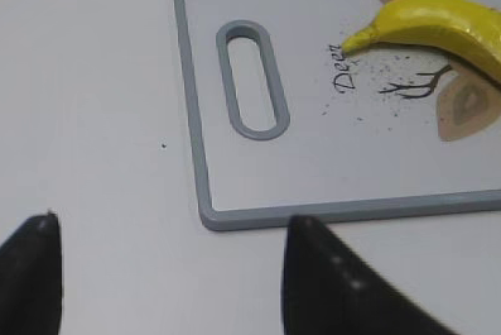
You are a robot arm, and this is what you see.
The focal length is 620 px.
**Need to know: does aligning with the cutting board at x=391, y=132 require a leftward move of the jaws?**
no

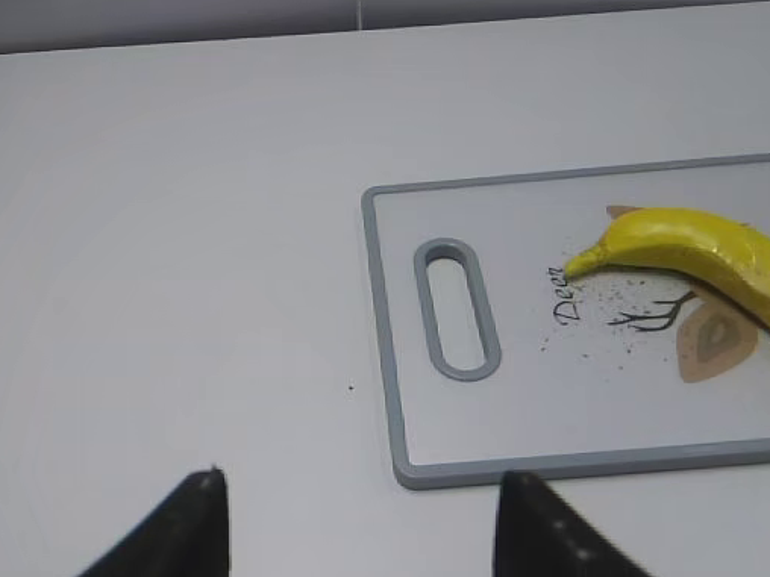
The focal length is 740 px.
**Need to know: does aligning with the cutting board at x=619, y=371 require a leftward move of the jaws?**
no

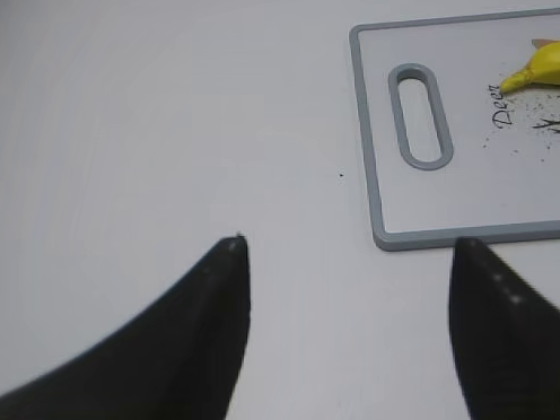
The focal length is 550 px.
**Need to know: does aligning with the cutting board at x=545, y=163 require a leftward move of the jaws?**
no

